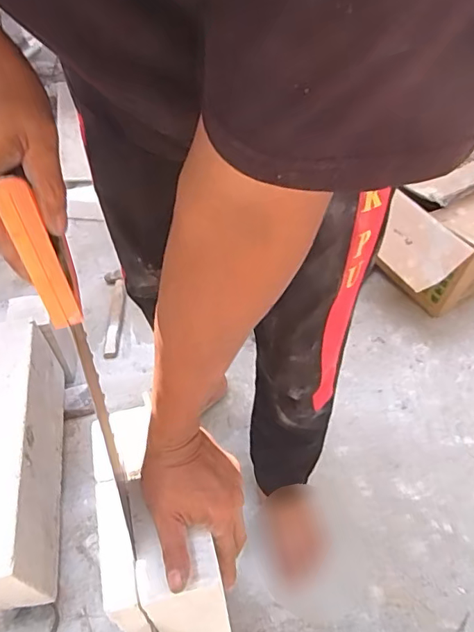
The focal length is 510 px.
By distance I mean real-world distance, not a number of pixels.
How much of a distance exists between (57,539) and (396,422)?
0.72m

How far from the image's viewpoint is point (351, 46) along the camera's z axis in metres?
0.19

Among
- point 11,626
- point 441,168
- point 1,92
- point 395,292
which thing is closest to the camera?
point 441,168

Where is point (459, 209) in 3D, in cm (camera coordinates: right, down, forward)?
(47.5, -22.4, 114.8)

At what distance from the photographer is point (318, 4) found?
0.17 metres

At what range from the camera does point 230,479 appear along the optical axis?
0.46 meters

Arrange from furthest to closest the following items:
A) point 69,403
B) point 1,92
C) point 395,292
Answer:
point 395,292, point 69,403, point 1,92

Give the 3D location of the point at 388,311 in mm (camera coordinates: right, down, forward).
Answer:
(369, -8, 1281)

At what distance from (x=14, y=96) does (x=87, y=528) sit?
83.3cm

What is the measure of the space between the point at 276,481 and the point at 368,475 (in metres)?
0.26

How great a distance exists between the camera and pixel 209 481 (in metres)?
0.45

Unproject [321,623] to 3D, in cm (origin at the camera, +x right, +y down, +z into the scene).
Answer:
(13.8, 50.4, 80.6)

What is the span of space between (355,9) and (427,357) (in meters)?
1.10

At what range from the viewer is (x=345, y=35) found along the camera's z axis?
0.603 feet

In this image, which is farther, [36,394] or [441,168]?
[36,394]

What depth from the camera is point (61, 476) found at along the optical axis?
97.6 centimetres

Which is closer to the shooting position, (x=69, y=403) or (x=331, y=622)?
(x=331, y=622)

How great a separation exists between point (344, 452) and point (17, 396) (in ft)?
2.10

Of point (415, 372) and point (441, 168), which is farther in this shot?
point (415, 372)

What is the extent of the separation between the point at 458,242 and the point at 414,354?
26.8 centimetres

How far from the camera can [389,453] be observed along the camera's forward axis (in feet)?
3.36

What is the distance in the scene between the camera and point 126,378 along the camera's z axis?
117.3 centimetres

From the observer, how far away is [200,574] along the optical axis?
16.22 inches
